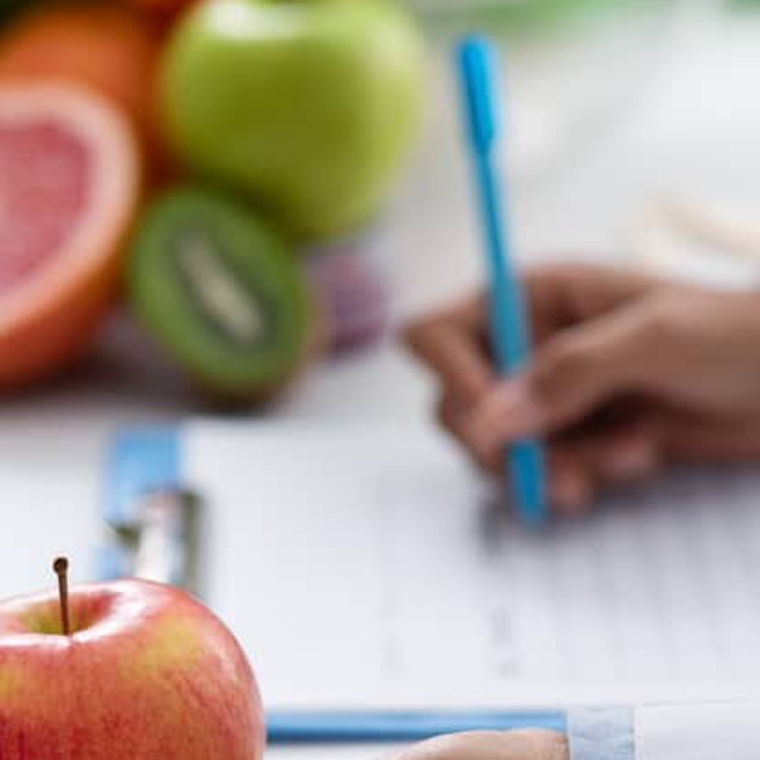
(1) Where along the depth axis is the red apple at (x=83, y=742), counting from the camera?
Solution: Around 67.4 centimetres.
(2) The blue pen on desk at (x=499, y=262) length?
Solution: Around 13.2 centimetres long.
(3) Depth to the green apple at (x=296, y=97), please.
Solution: Roughly 94.7 centimetres.
